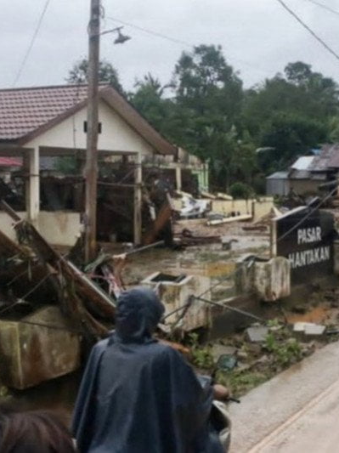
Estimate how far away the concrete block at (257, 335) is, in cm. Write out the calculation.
Opposite edges: (245, 334), (268, 334)
Real span: about 32.4 cm
Span in the image = 268 - 245 = 23 px
Focal length: about 780 px
Depth = focal length * real span / span in the image = 780 * 32.4 / 23 = 1098.8 cm
